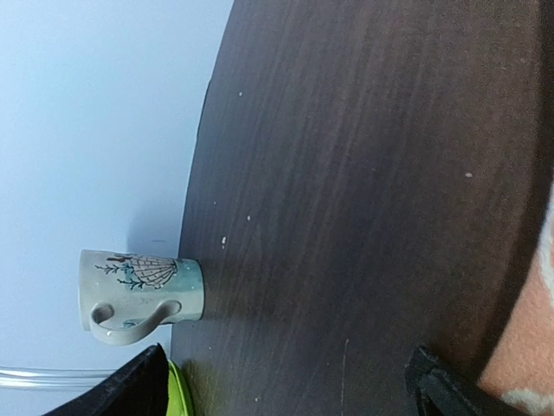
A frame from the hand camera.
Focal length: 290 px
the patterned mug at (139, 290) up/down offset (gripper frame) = Down 9cm.
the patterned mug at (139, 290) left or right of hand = Left.
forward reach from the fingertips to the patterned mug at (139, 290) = 15cm.
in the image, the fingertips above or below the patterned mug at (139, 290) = Below.
